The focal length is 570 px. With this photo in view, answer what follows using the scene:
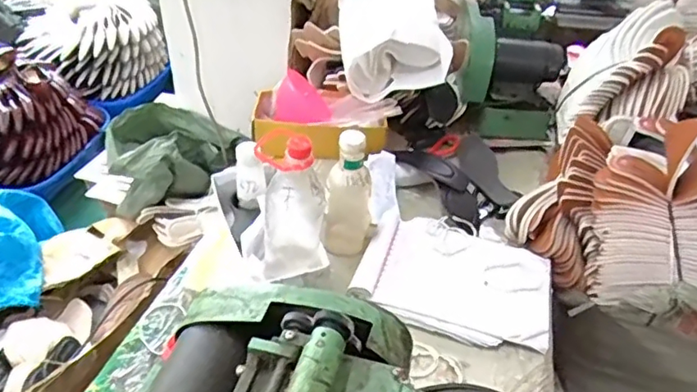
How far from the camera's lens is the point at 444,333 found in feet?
2.787

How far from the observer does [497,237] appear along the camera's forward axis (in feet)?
3.341

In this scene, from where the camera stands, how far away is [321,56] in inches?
46.12

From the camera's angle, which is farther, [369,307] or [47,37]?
[47,37]

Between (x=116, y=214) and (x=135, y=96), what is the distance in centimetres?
98.0

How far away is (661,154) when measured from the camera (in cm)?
89.0

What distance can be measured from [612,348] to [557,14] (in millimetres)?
722

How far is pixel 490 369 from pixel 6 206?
1283mm

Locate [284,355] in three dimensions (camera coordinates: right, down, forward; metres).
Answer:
(-0.060, 0.149, 0.528)

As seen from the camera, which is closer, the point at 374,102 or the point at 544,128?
the point at 374,102

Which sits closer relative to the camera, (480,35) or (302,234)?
(302,234)

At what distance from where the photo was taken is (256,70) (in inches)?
52.28

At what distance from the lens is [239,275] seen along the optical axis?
34.58 inches

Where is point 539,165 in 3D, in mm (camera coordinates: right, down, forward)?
(408, -66, 1210)

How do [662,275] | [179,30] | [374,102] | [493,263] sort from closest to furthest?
[662,275]
[493,263]
[374,102]
[179,30]

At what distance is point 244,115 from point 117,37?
1.131 metres

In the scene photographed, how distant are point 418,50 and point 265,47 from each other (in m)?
0.400

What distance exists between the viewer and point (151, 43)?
89.92 inches

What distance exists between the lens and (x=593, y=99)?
3.404ft

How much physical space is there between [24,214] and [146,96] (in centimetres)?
94.9

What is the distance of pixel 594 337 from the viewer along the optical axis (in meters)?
1.055

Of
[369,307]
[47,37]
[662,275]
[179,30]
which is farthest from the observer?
[47,37]

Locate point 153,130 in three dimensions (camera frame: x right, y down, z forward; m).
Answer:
(-0.482, -0.161, 1.404)
